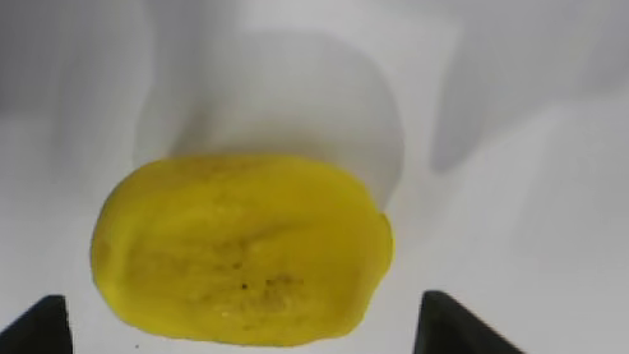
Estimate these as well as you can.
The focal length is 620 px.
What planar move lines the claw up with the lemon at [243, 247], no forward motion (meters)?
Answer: 0.001 metres right, 0.014 metres up.
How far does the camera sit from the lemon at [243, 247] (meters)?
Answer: 0.126 metres.
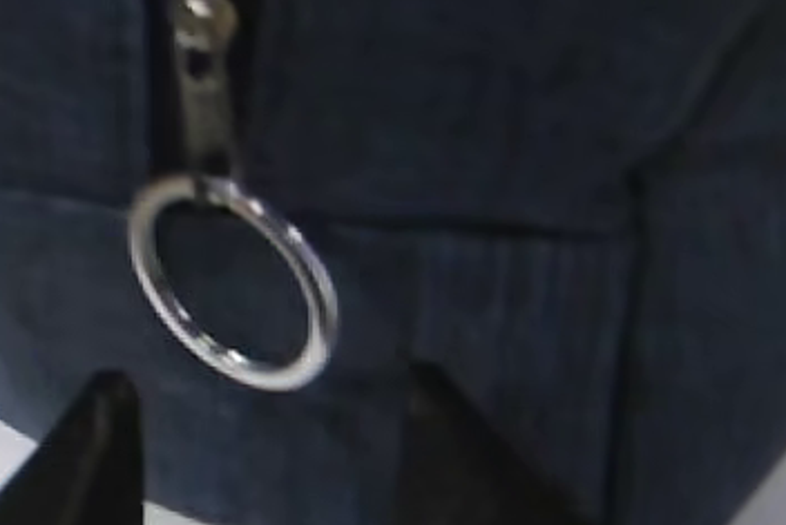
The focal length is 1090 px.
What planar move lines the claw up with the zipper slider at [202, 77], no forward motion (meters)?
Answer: 0.006 metres left, 0.037 metres up.
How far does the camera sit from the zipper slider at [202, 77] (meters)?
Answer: 0.120 metres.
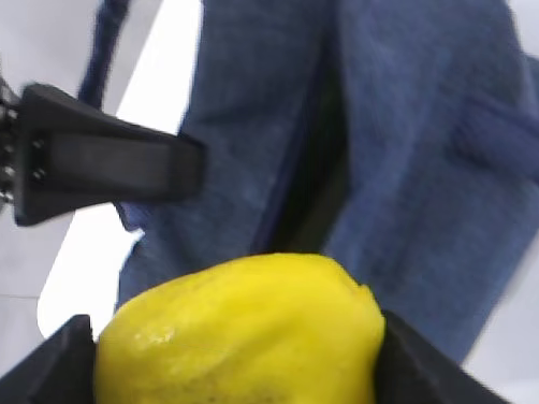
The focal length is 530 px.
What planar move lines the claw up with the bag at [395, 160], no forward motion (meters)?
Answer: 0.056 metres right, 0.024 metres up.
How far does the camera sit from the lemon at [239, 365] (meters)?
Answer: 0.100 metres.
